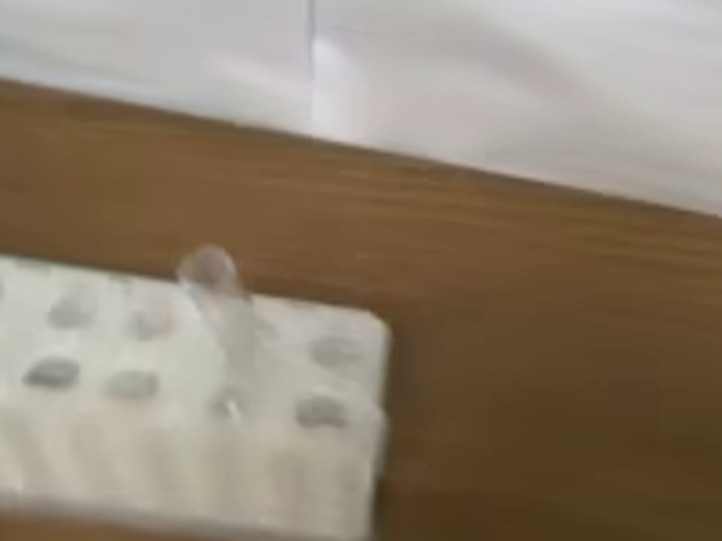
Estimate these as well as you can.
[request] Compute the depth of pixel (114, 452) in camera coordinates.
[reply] Approximately 420 millimeters.
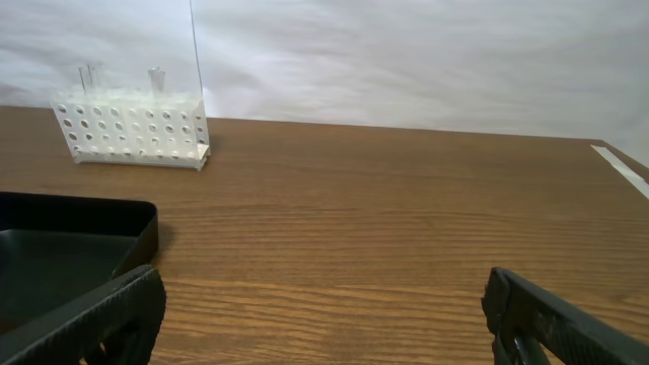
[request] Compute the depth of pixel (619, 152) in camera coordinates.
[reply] Approximately 606 millimeters.
